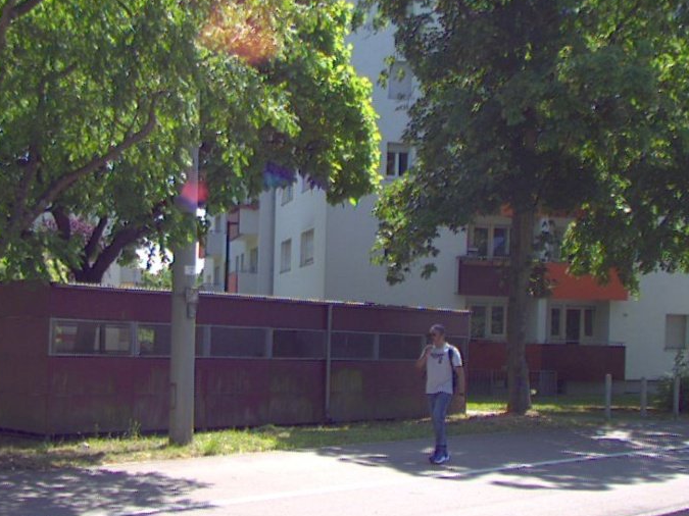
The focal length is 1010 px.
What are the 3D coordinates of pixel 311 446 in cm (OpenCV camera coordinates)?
(-44, 243, 1362)

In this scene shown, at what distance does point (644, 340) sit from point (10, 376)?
2705 centimetres

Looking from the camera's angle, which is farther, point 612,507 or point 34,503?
point 612,507

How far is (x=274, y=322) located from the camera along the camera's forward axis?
18.1 m

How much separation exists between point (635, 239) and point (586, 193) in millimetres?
8740

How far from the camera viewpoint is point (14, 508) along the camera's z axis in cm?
782

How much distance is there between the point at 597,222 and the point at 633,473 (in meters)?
13.8

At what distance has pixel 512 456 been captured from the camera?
13.7 meters

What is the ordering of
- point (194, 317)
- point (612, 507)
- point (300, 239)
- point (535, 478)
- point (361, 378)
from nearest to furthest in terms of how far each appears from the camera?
point (612, 507) → point (535, 478) → point (194, 317) → point (361, 378) → point (300, 239)

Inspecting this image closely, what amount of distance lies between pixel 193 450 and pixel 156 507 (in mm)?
3816

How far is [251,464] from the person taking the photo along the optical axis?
37.6 feet

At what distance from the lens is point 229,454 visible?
1224cm

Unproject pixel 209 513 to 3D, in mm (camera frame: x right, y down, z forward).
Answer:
(-1109, 2049, 8306)

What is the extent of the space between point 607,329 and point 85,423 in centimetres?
2615

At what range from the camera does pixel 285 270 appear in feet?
133

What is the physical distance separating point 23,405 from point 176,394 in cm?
281

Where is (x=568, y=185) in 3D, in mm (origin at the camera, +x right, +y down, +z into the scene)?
(3990, -1237, 20179)

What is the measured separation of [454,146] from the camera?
23351mm

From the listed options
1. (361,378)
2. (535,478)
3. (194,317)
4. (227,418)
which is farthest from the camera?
(361,378)

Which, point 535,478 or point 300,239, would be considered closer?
point 535,478

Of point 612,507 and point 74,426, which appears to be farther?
point 74,426

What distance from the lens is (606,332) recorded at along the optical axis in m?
37.5

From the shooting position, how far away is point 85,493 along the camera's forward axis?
888cm
